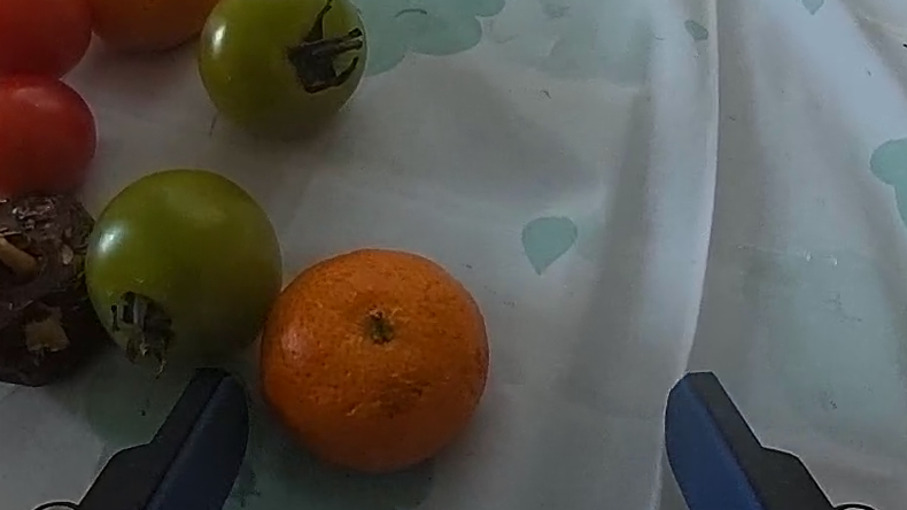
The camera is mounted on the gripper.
Prompt: Someone told to hand over the right one of the orange at 371,345 and the dark fruit at 14,308, as seen in this photo, gives the orange at 371,345. Was that wrong?
Response: no

Prompt: Which direction, left or right from the camera's perspective, does the dark fruit at 14,308 travel if someone pushes it directly away from the orange at 371,345?
Response: left

